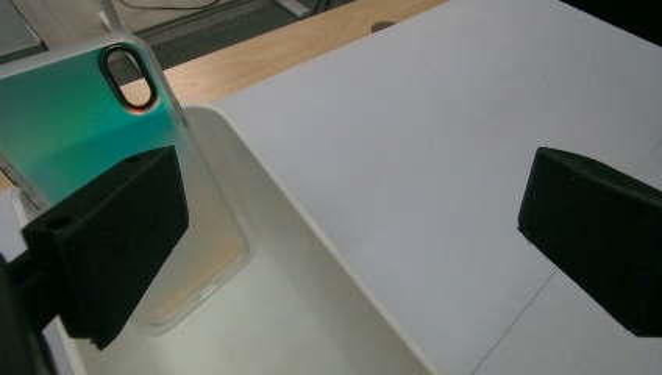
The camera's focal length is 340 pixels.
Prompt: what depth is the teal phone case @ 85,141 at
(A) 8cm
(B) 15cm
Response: B

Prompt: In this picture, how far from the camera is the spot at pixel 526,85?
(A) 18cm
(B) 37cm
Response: B

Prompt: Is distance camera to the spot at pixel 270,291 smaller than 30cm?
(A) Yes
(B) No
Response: A

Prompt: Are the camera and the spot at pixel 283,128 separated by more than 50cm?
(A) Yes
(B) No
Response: B

